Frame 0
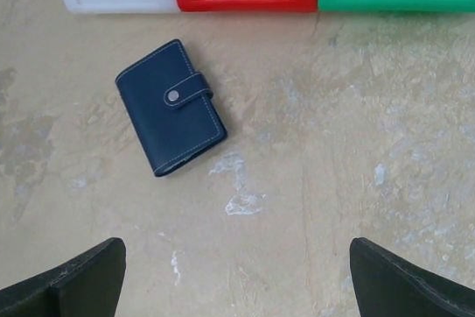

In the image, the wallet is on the left.
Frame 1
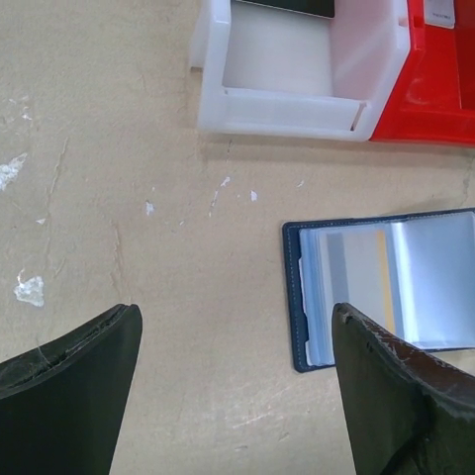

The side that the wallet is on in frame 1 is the right.
